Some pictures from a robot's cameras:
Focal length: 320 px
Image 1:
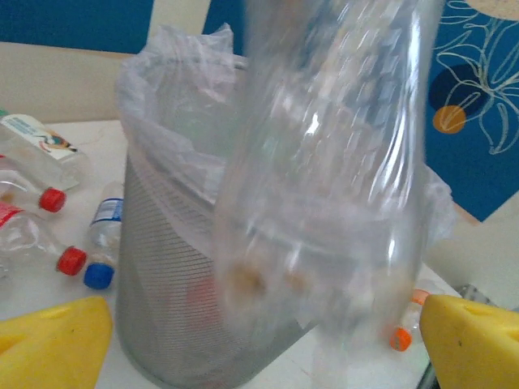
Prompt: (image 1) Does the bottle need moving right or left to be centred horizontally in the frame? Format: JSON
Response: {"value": "right"}

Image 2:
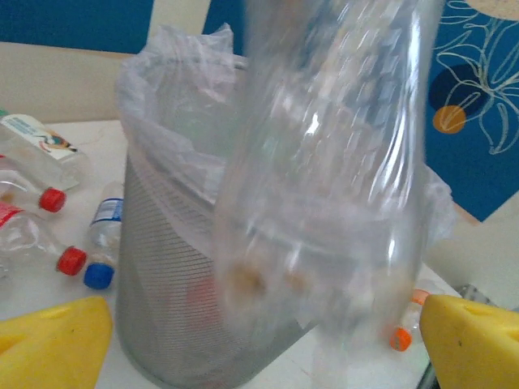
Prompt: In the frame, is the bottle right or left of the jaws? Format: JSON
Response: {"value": "left"}

